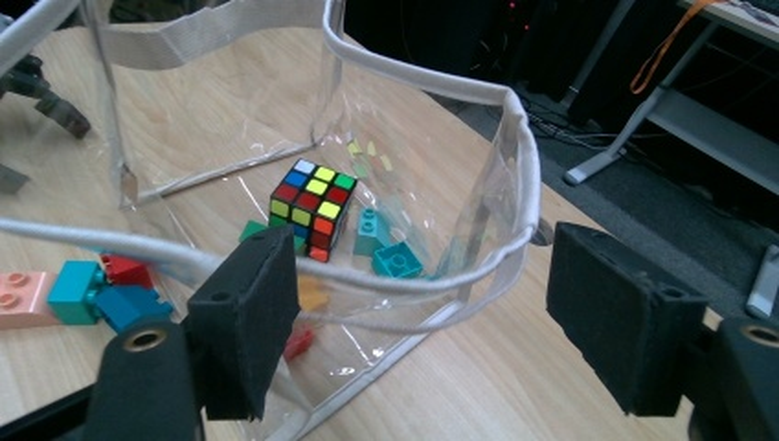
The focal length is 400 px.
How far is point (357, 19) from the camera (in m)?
1.650
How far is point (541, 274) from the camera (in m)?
0.403
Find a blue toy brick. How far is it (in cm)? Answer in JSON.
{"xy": [79, 283], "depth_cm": 25.7}
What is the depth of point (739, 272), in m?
1.553
